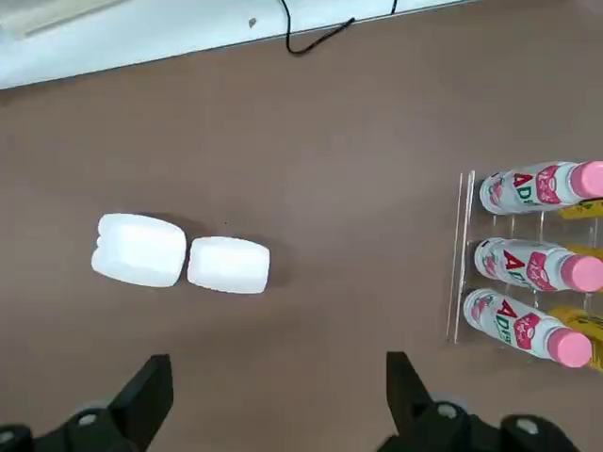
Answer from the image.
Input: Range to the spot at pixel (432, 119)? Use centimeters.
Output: 61.5 cm
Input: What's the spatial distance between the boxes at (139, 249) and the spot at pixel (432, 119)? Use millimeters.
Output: 532 mm
